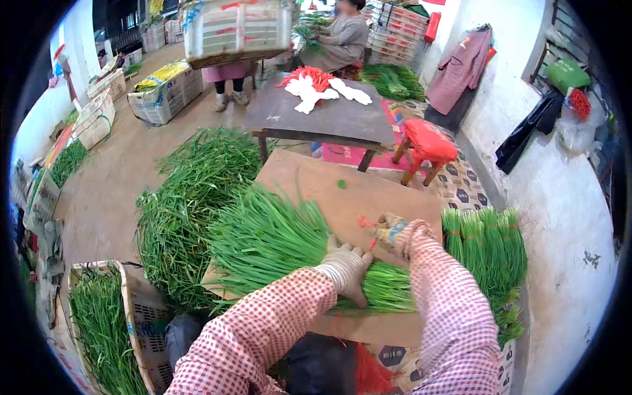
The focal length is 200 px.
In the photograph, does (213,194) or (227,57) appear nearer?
(213,194)

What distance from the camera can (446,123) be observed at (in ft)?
5.312

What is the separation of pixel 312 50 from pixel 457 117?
1.436 m

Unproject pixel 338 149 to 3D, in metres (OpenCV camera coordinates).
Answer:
(0.125, -0.270, 1.243)

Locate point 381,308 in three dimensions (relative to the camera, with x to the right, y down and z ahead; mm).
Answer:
(143, 260, 384)

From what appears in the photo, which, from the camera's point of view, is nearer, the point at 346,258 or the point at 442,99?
the point at 346,258

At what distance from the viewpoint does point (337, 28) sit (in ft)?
4.433

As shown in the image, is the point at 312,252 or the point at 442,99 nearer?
the point at 312,252

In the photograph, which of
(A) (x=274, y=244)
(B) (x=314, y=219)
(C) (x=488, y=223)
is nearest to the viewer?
(A) (x=274, y=244)

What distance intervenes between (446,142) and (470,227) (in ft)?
1.512

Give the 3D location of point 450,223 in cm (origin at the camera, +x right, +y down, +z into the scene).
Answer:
(62.5, 14.5, 79.9)

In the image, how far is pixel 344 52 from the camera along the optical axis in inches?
55.88

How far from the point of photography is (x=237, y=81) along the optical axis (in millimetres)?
1423

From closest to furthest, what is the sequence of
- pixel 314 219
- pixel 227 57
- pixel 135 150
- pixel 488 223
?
pixel 314 219 < pixel 488 223 < pixel 227 57 < pixel 135 150

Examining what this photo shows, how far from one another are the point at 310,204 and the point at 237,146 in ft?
2.761

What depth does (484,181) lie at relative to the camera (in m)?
1.277

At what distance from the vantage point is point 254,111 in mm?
765

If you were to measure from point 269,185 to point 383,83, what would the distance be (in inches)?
74.44

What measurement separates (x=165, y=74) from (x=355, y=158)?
1.691m

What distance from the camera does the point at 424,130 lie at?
0.926m

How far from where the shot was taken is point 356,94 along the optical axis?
0.881m

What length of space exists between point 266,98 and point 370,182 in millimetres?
601

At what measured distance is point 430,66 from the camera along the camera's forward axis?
165.7 cm
